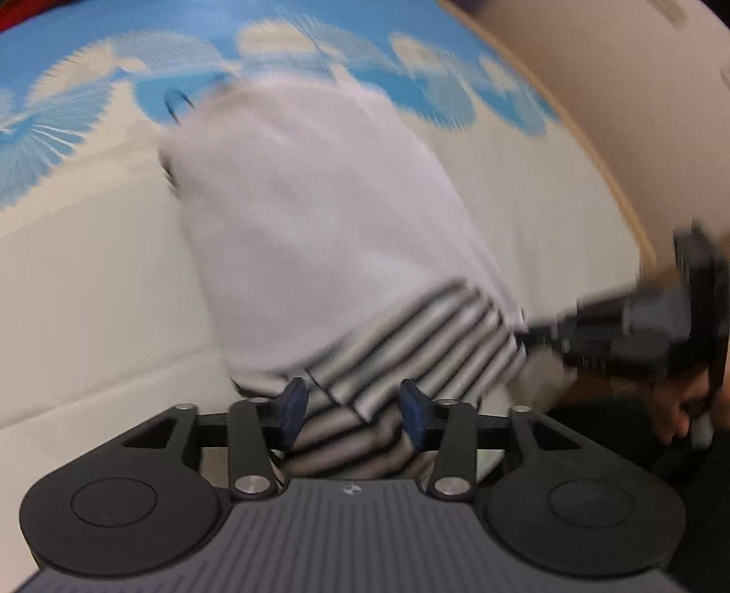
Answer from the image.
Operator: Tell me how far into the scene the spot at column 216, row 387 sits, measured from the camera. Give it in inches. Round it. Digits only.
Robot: 8
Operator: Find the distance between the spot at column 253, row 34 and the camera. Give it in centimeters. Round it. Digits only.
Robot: 38
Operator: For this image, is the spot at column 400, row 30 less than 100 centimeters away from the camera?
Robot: Yes.
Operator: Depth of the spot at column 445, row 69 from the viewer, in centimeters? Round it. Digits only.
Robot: 54
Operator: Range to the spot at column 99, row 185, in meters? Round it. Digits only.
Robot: 0.21
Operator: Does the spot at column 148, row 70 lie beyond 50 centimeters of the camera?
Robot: No.
